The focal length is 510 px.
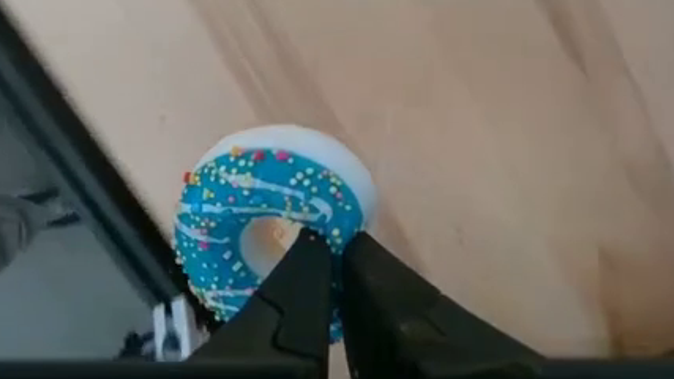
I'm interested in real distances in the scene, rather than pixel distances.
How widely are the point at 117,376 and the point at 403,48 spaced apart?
16.3cm

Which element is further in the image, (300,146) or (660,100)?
(660,100)

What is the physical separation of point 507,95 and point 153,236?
0.525ft

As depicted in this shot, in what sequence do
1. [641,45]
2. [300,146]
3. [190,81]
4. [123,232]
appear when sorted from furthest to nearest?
[123,232], [190,81], [641,45], [300,146]

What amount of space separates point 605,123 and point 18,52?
0.748 feet

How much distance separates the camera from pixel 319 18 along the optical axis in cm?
17.9

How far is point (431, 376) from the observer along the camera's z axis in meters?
0.049

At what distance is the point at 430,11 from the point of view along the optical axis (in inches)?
6.85

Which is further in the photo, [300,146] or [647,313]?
[647,313]

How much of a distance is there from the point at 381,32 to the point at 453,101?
3.6 centimetres

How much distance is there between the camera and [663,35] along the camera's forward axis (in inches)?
6.65

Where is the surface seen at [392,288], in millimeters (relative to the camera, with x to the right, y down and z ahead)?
(8, 14, 74)

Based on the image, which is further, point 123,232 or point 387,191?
point 123,232

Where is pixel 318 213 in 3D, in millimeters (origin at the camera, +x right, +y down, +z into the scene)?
(-4, 4, 96)

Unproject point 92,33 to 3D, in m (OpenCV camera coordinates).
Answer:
(-0.097, -0.062, 0.192)

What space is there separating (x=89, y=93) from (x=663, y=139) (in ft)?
0.710

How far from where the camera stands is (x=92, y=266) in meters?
0.849

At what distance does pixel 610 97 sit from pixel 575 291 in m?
0.077

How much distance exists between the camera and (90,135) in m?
0.211

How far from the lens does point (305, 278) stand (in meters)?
0.077

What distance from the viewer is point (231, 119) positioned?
19.9cm

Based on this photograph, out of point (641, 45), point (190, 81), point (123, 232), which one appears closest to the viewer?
point (641, 45)

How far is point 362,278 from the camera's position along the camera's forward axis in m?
0.078
